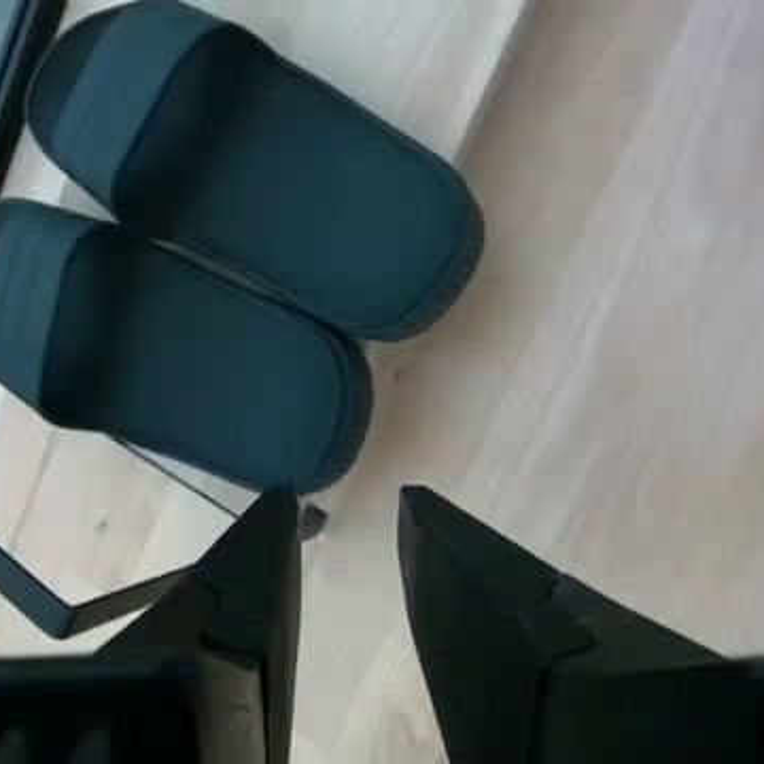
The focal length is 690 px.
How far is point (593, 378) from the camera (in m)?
0.291
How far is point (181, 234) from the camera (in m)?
0.296
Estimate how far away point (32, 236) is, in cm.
30.0
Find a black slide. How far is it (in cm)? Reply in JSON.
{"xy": [234, 160], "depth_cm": 28.7}
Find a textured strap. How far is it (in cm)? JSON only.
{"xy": [22, 279], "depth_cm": 29.9}
